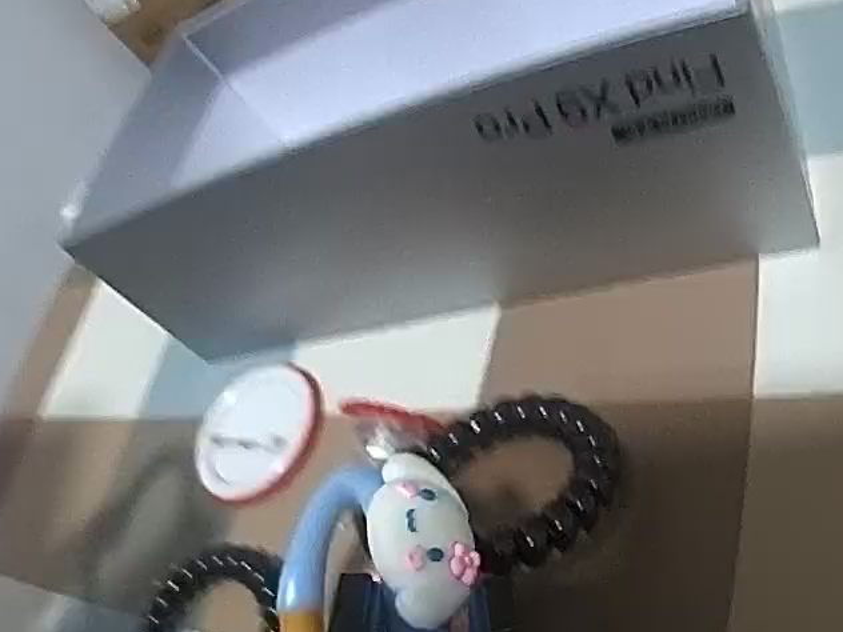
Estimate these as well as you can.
Scanned at equal distance, which of the white plush charm or the box at pixel (520, 87) would fill more pixels of a time-of-flight sensor's image? Return JSON.
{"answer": "the box"}

Answer true or false: the white plush charm would be the shorter one if set beside the box at pixel (520, 87). Return JSON.
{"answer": "true"}

